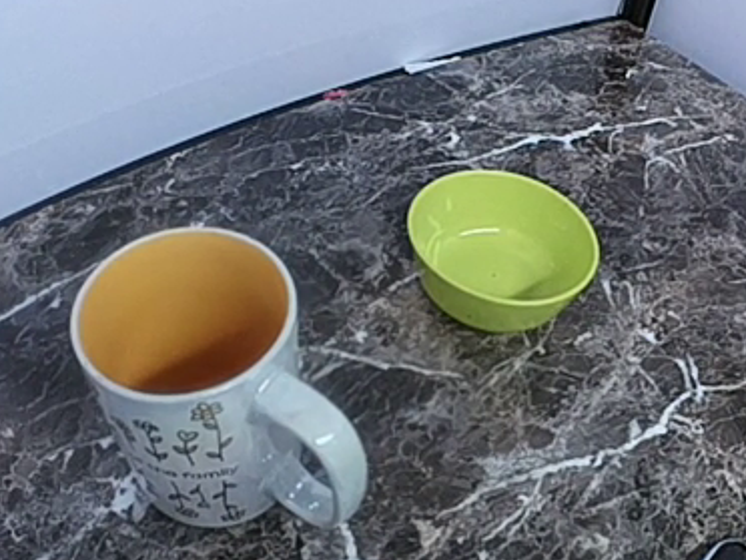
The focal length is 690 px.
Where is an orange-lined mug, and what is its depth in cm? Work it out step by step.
Pixel: (185, 348)
Edge pixels: (149, 235), (265, 509)
Size in the image = sqrt((265 - 149)^2 + (509 - 235)^2) = 298 px
Real size ≈ 13.4 cm
Distance from the camera = focal length * real size / size in the image = 690 * 13.4 / 298 = 31.0 cm
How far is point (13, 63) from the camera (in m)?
0.39
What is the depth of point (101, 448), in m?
0.34
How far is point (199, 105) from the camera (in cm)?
51.5
